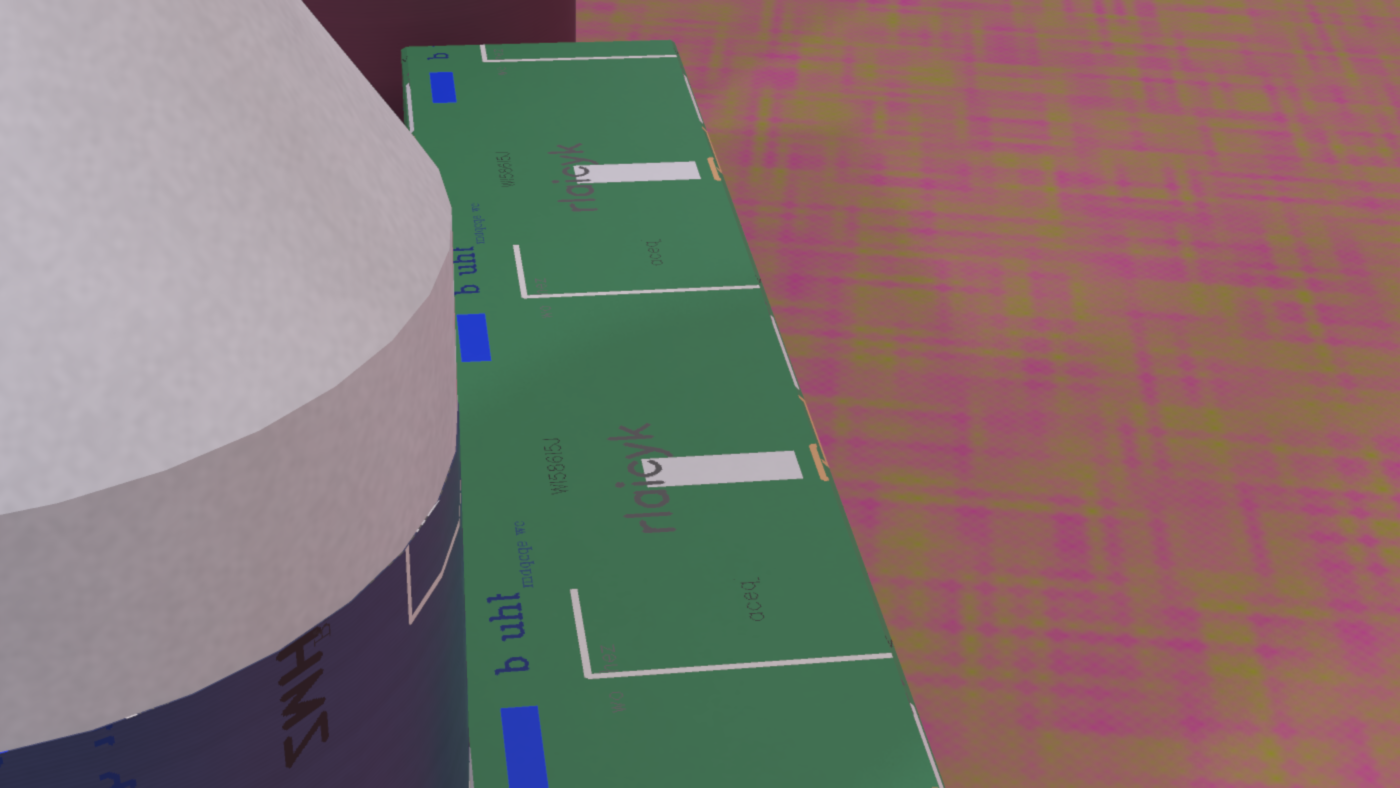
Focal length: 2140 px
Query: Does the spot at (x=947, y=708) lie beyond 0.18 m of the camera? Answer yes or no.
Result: Yes.
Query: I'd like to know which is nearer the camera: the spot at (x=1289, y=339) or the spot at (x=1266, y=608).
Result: The spot at (x=1266, y=608).
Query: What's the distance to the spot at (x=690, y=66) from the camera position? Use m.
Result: 0.417 m.
